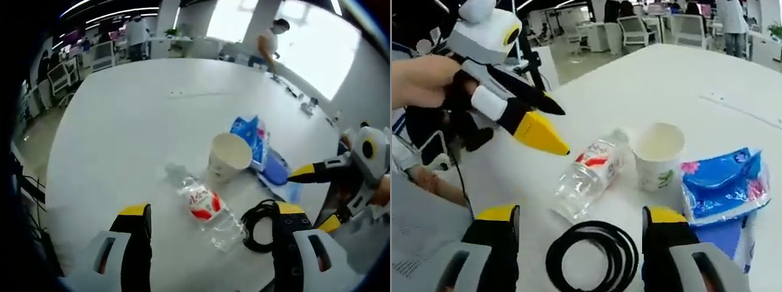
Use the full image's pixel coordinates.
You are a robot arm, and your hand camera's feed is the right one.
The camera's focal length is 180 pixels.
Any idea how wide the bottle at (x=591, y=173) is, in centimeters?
6.0 cm
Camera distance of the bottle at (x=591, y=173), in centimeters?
22.4 cm
